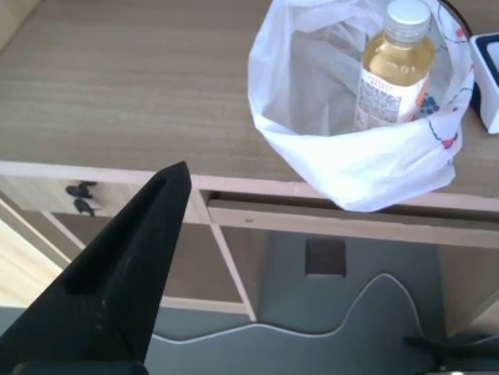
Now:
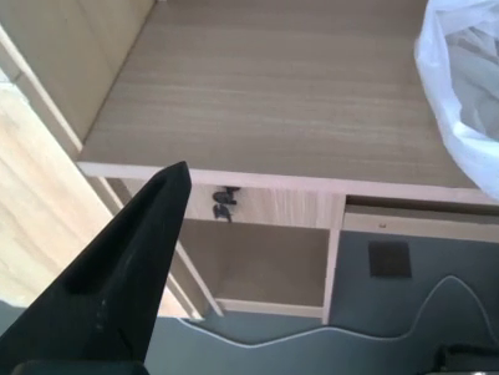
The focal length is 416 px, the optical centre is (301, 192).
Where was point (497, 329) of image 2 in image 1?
[425, 327]
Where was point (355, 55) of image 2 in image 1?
[225, 51]
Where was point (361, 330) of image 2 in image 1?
[289, 327]
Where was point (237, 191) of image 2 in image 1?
[92, 185]
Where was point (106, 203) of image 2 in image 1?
out of view
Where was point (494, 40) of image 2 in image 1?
[365, 35]
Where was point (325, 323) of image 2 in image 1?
[253, 319]
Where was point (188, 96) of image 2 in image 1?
[49, 92]
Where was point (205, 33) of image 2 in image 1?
[84, 30]
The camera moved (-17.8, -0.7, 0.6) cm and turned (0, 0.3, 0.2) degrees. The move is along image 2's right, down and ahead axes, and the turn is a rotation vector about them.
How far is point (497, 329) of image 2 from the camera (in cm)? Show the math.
Match in image 1: (425, 327)
Lens distortion: small
Corrected for the turn = (425, 327) rotated by (0, -0.3, -0.2) degrees = (423, 326)
Shift in x = 423 − 497 = -74 px
Pixels from centre = 423 − 301 = 122 px
Depth = (focal length × move right − pixels from centre × move ahead) / shift = (416 × (-17.8) − 122 × 0.6) / (-74) = (-7404.8 − 73.2) / (-74) = -7478 / (-74) = 101.1 cm
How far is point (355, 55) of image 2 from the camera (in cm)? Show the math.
Match in image 1: (225, 51)
Lens distortion: small
Corrected for the turn = (225, 51) rotated by (0, -0.3, -0.2) degrees = (222, 51)
Shift in x = 222 − 355 = -133 px
Pixels from centre = 222 − 301 = -79 px
Depth = (focal length × move right − pixels from centre × move ahead) / shift = (416 × (-17.8) − (-79) × 0.6) / (-133) = (-7404.8 − (-47.4)) / (-133) = -7357.4 / (-133) = 55.3 cm
